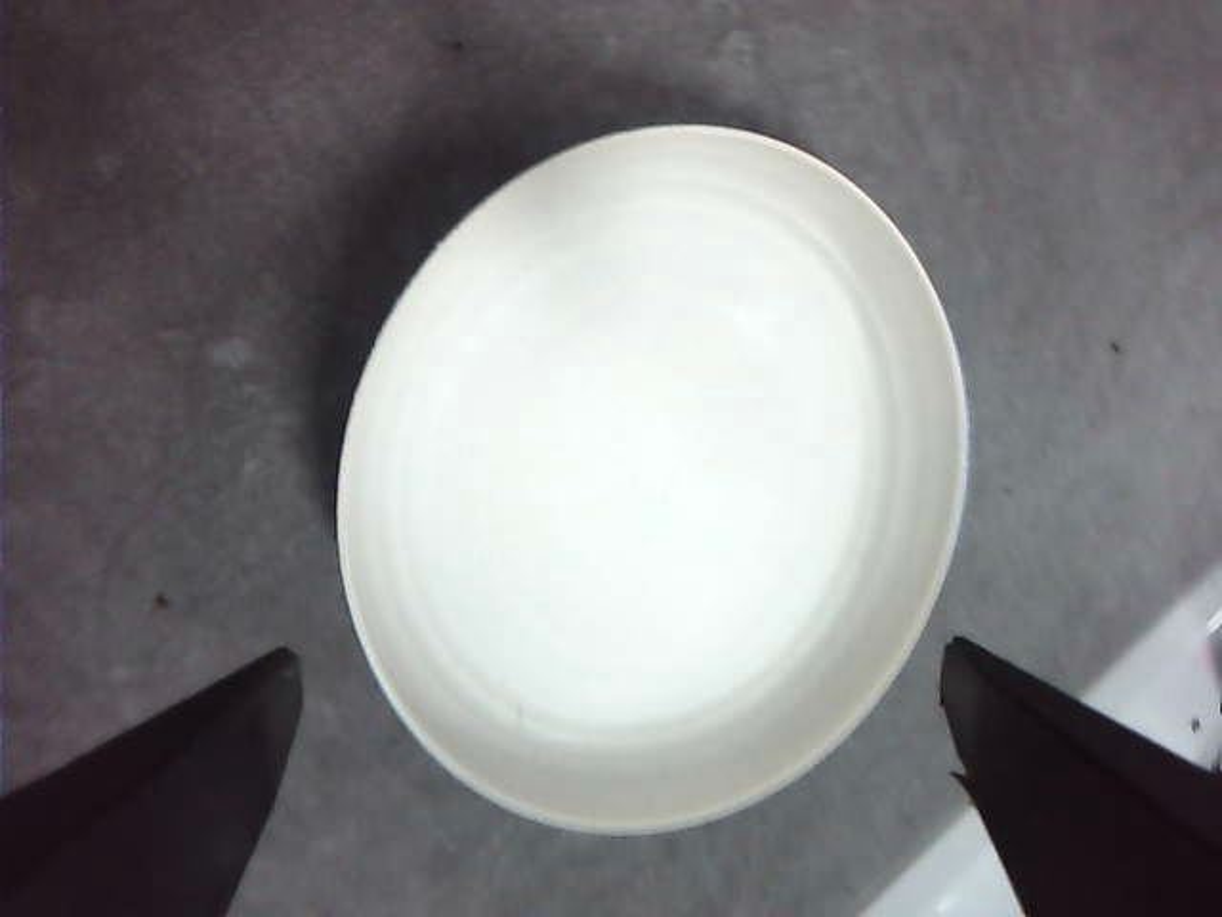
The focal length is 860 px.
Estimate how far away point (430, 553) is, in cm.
24.5
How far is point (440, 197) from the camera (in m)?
0.244
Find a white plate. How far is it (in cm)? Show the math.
Pixel: (650, 480)
Endpoints: (553, 824), (750, 135)
Apparent span = sqrt((750 - 553)^2 + (824 - 135)^2) = 717 px
True span ≈ 20.5 cm
Depth = focal length * true span / apparent span = 860 * 20.5 / 717 = 24.6 cm
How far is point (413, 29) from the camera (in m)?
0.235
